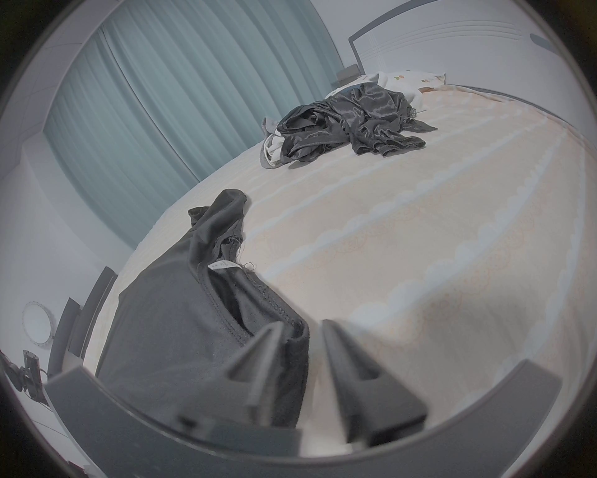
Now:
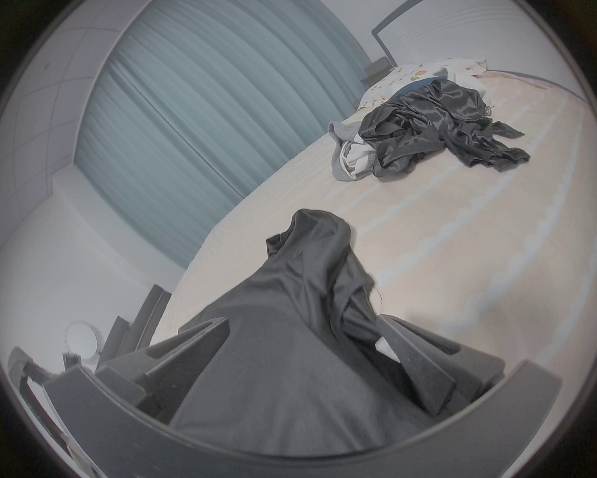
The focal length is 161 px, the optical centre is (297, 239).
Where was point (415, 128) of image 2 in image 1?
[328, 124]
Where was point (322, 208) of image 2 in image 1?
[239, 188]
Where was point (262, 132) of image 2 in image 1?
[226, 119]
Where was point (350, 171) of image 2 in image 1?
[269, 159]
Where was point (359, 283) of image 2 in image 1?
[228, 236]
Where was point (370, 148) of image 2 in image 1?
[283, 140]
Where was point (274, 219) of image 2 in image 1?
[210, 199]
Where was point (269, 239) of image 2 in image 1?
[191, 210]
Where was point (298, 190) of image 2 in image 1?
[236, 175]
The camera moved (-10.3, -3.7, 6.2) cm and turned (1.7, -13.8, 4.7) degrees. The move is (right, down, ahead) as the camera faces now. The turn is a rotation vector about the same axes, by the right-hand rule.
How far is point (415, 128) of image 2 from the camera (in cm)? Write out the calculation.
In image 1: (328, 124)
Lens distortion: too large to triangulate
Depth ≈ 21.6 cm
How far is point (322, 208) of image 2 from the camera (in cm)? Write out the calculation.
In image 1: (239, 188)
Lens distortion: small
With the camera's turn undone = (239, 188) rotated by (-1.7, 13.8, -4.7) degrees = (277, 199)
Disparity in x = 277 - 322 = -45 px
Pixels from centre = 277 - 297 = -20 px
Depth = (focal length · move right - pixels from centre · move ahead) / disparity = (161 · (-10.3) - (-20) · 6.2) / (-45) = (-1658.3 - (-124)) / (-45) = -1534.3 / (-45) = 34.1 cm
